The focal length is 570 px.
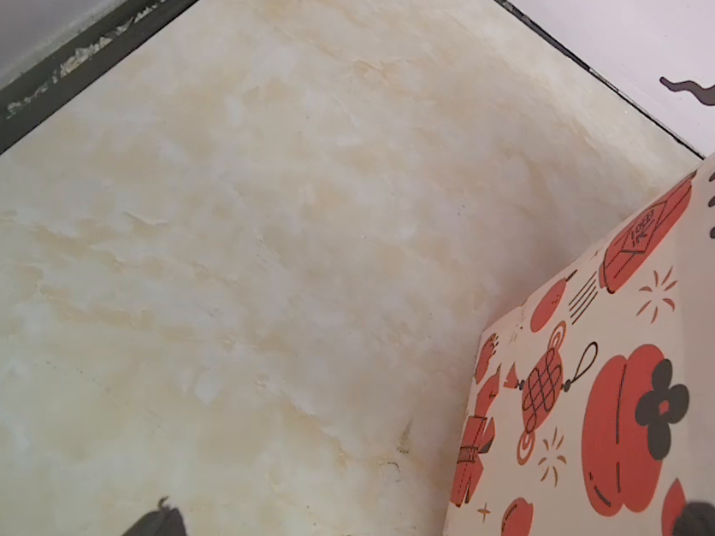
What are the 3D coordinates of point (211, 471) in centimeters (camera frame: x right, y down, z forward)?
(-7.4, 9.9, 32.5)

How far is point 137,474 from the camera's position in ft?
1.029

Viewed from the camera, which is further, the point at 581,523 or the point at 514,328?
the point at 514,328

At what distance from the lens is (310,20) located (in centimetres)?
49.0

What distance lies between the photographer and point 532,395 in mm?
282

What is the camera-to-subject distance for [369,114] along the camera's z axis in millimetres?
469

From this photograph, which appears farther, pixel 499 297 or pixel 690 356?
pixel 499 297

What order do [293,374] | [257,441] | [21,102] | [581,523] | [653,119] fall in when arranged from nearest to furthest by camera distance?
1. [581,523]
2. [257,441]
3. [293,374]
4. [21,102]
5. [653,119]

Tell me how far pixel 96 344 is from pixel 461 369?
0.225 metres

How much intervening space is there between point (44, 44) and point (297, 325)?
0.279m

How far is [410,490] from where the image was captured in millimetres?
355

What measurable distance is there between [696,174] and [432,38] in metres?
0.373

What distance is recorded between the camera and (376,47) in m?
0.504

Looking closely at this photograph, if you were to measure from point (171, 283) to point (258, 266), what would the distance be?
0.053m

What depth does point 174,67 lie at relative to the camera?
42.2 cm

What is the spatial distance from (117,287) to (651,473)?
287 millimetres

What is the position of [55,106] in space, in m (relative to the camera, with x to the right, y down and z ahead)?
(-0.194, -0.101, 0.392)

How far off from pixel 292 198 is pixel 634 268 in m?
0.245

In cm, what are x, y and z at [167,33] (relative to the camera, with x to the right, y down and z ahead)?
(-13.8, -16.5, 43.3)

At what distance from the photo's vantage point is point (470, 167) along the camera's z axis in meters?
0.485

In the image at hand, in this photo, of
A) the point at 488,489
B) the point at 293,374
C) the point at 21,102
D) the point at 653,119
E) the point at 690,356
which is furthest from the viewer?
the point at 653,119

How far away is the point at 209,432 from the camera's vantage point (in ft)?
1.090
